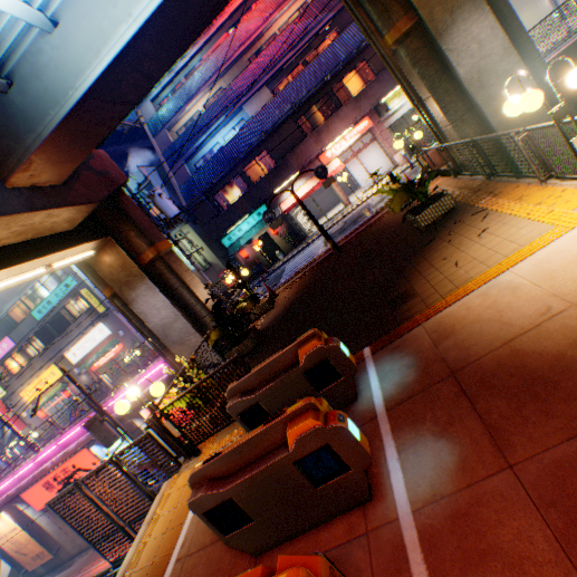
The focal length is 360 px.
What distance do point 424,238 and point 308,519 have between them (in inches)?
285

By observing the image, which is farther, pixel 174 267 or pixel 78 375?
pixel 78 375

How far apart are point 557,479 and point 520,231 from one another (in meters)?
4.64

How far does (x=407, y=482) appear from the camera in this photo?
3.71 meters

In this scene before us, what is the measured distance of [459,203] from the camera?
378 inches

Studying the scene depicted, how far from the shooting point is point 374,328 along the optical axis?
7005 mm

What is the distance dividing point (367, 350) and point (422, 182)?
19.6ft

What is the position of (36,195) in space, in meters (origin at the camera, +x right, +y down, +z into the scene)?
(-6.74, -2.47, 9.31)

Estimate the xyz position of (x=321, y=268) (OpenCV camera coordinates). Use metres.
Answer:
(1.33, -0.81, 14.41)

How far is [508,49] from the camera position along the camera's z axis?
1052 centimetres

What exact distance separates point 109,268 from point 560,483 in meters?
14.5

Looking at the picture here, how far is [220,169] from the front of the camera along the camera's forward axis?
81.1ft

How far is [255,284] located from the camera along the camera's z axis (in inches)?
1023

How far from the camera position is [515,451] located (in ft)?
10.6

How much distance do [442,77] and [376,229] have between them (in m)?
5.18

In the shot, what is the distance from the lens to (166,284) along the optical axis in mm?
14297

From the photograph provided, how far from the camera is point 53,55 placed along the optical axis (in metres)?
7.63

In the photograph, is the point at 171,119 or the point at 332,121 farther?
the point at 171,119

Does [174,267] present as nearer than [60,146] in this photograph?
No

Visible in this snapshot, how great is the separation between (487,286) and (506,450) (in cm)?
296

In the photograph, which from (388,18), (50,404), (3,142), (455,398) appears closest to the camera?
(455,398)

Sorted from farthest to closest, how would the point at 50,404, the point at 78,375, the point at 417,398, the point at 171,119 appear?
the point at 50,404 > the point at 78,375 > the point at 171,119 > the point at 417,398

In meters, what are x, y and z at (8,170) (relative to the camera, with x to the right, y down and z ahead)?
(-6.90, -2.91, 8.54)
